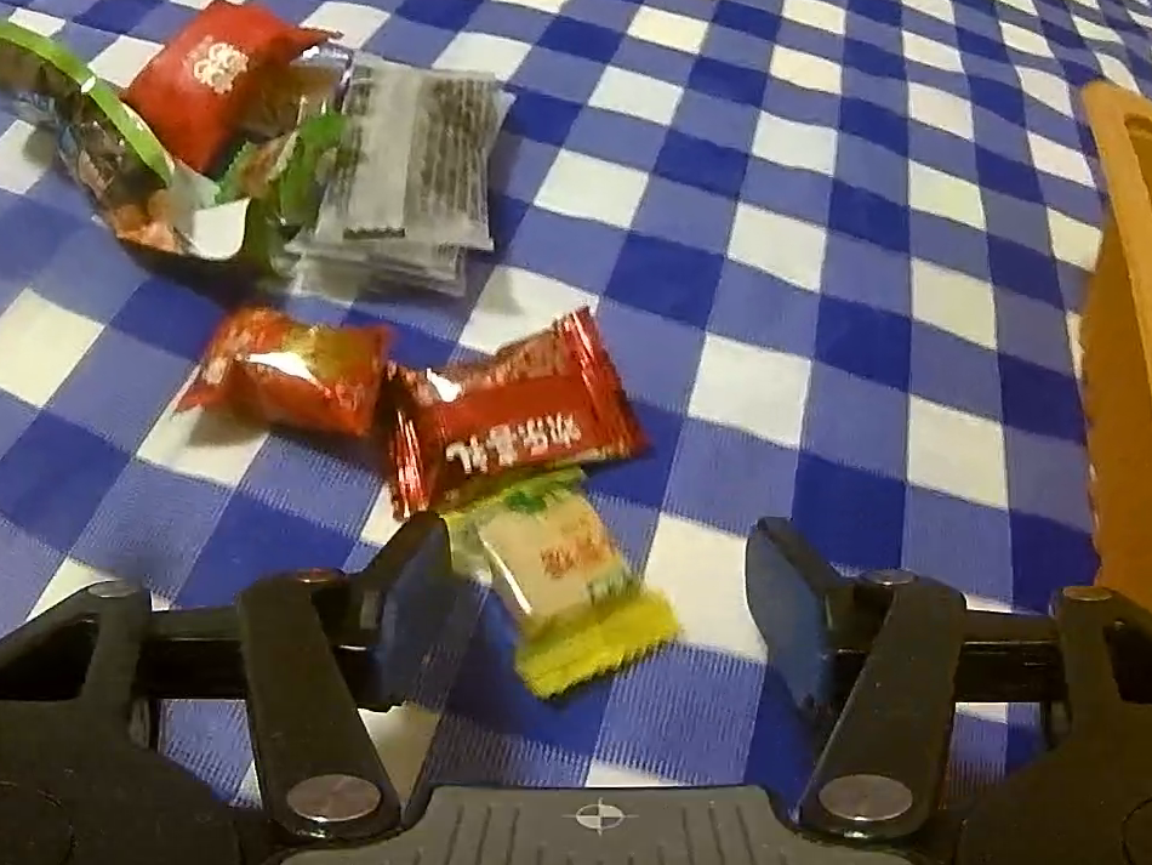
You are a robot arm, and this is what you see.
A lid slides in horizontally and hides the grey packet at column 414, row 172 only after hiding the red pouch at column 214, row 81. From which side of the image does it enter: left or right? Answer: Left.
Would moving the grey packet at column 414, row 172 a bit to the right, as the camera sees it, bring it sideways closer to the red pouch at column 214, row 81? Answer: No.
The red candy at column 298, row 379 sits toward which compass direction, west or east, if this photo was taken with the camera level and looking north? Answer: West.
If the items were numbered upward starting from the bottom of the picture, which of the red candy at column 298, row 379 or the grey packet at column 414, row 172 gets the larger number? Answer: The grey packet.
Which direction, right or left, would you tug the red candy at column 298, row 379 to get it farther from the middle of the image? Answer: Left.
